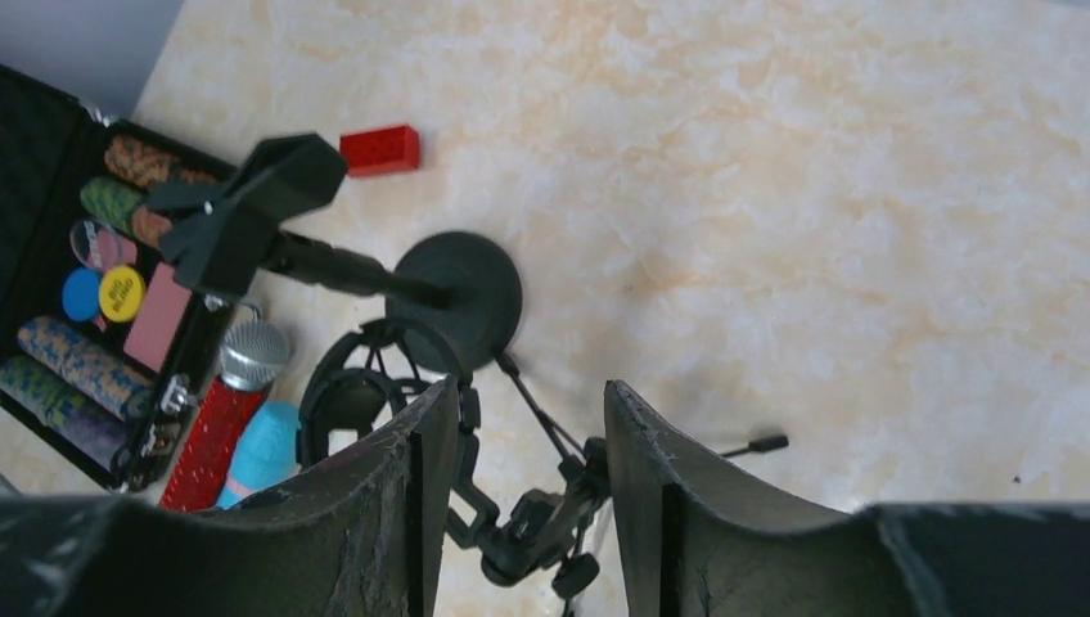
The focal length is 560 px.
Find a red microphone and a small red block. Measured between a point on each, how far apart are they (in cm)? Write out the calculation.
Red microphone: pixel (255, 350), depth ≈ 43.0 cm
Small red block: pixel (379, 151), depth ≈ 44.2 cm
Gap in the image plane ≈ 18.4 cm
Depth gap = 44.2 - 43.0 = 1.2 cm
Distance = sqrt(gap in the image plane^2 + depth gap^2) = sqrt(18.4^2 + 1.2^2) = 18.4 cm
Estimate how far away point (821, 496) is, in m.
0.337
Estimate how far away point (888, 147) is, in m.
0.349
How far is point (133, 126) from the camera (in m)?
0.512
